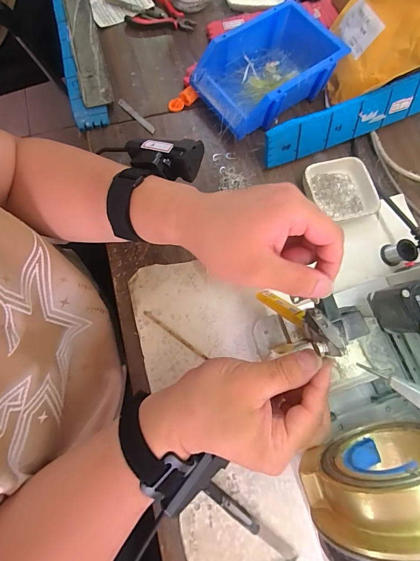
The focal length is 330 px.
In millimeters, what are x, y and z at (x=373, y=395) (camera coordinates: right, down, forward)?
(172, 112, 398)

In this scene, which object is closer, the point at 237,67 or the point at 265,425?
the point at 265,425

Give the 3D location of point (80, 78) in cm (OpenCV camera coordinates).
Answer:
(-19.9, -30.9, 43.8)

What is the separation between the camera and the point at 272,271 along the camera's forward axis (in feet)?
0.810

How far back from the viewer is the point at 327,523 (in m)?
0.252

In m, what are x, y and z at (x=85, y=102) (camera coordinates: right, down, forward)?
(-0.183, -0.262, 0.429)

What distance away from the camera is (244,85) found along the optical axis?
464 millimetres

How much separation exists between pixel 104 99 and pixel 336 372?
46.5 cm

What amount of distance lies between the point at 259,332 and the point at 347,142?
0.302 metres

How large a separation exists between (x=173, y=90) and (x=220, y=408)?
1.426 ft

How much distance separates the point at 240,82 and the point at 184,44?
0.425ft

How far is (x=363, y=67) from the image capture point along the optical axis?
40.0 cm

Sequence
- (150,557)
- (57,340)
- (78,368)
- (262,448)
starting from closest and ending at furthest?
1. (262,448)
2. (57,340)
3. (78,368)
4. (150,557)

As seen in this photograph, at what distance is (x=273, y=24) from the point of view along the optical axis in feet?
1.359

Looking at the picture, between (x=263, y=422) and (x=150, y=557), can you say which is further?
(x=150, y=557)

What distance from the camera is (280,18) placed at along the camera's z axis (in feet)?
1.336

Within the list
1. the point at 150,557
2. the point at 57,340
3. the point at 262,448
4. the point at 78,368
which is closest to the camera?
the point at 262,448

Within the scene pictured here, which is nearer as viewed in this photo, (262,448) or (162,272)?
(262,448)

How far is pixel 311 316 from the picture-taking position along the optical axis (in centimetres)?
29.9

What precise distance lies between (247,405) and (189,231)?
140mm

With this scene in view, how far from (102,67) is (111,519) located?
0.540m

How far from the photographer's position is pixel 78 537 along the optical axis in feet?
1.014

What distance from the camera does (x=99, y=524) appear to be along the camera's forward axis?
31.6cm
